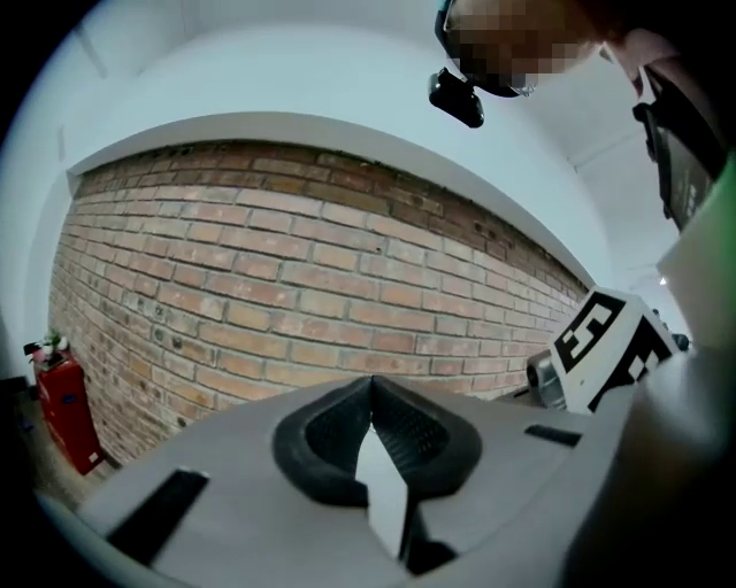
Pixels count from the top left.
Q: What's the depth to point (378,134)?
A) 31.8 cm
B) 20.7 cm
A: A)
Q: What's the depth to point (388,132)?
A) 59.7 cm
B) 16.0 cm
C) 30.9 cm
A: C)
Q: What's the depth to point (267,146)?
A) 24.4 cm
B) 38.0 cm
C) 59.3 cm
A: B)
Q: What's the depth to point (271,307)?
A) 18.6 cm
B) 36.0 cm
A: B)
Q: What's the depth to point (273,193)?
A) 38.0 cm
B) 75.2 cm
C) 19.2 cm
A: A)
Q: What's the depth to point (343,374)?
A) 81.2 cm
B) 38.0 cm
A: B)
